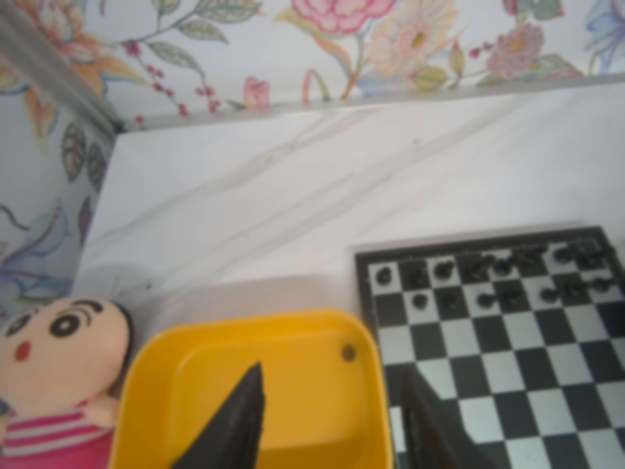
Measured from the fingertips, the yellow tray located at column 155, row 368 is 27.8 cm away.
